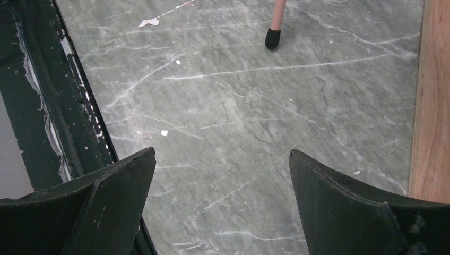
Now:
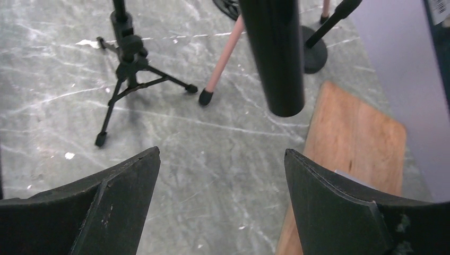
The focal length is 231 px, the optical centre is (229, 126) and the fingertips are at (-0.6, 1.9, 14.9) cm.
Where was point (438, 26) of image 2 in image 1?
out of view
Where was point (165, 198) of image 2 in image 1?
[264, 156]
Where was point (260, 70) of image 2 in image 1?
out of view
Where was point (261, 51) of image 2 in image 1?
out of view
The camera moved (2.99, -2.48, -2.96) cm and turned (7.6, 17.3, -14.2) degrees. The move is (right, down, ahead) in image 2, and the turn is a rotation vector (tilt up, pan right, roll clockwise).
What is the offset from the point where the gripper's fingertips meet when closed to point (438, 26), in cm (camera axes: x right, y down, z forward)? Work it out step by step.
Match in image 1: out of view, so can't triangulate
Depth by eye ~ 16.1 cm
Right of the camera = (x - centre x) * depth / focal length = (438 - 229) * 16.1 / 231 = 14.6 cm
Down from the camera = (y - centre y) * depth / focal length = (26 - 126) * 16.1 / 231 = -7.0 cm
From the fingertips = (right, down, depth) - fingertips = (14.6, -7.0, 16.1) - (-0.6, 1.9, 14.9) = (15.2, -8.9, 1.2) cm
Between the fingers? no
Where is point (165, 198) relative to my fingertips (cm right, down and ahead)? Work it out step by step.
Match in image 1: (264, 156)
Lens distortion: small
With the camera's turn undone = (264, 156) rotated by (-7.6, -17.3, 14.2) degrees = (182, 187)
Shift in x = 182 - 165 = 17 px
Pixels from centre = 182 - 229 = -47 px
Depth = (focal length * move right - pixels from centre * move ahead) / shift = (231 * 2.99 - (-47) * (-2.96)) / 17 = (690.69 - 139.12) / 17 = 551.57 / 17 = 32.4 cm
Right of the camera = (x - centre x) * depth / focal length = (165 - 229) * 32.4 / 231 = -9.0 cm
Down from the camera = (y - centre y) * depth / focal length = (198 - 126) * 32.4 / 231 = 10.1 cm
From the fingertips = (right, down, depth) - fingertips = (-9.0, 10.1, 32.4) - (-0.6, 1.9, 14.9) = (-8.4, 8.2, 17.5) cm
Between the fingers? no
